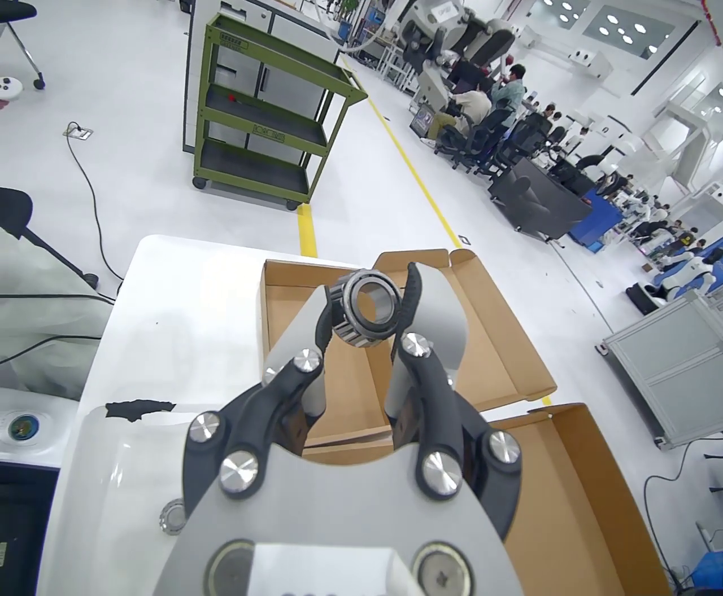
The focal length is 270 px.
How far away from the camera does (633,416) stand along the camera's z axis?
1794 mm

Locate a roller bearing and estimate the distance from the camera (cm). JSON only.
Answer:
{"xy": [345, 330], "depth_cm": 12.0}

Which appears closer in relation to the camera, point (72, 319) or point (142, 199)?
point (72, 319)

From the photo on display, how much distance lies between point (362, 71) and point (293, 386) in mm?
5716

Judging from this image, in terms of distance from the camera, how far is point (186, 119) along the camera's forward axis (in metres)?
1.458

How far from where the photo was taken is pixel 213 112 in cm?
116.7

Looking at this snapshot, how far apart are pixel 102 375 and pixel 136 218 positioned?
1115 millimetres

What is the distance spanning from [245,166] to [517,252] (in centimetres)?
254.3

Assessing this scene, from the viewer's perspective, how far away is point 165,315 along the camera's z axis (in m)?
0.436

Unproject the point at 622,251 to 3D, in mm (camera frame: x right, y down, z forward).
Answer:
(4701, -619, 4379)

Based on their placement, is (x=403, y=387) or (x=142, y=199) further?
(x=142, y=199)

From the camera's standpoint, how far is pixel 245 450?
0.061 meters

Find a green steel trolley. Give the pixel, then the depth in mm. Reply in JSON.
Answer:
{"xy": [266, 113], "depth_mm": 1330}

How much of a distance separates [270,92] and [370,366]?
154.0 cm

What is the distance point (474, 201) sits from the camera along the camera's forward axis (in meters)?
2.948

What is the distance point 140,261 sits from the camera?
1.552ft

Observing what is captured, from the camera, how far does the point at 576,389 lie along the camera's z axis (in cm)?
171.5

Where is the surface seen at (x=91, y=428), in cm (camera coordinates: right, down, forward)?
(-26.6, 14.4, 25.4)

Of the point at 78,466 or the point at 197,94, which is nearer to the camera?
the point at 78,466
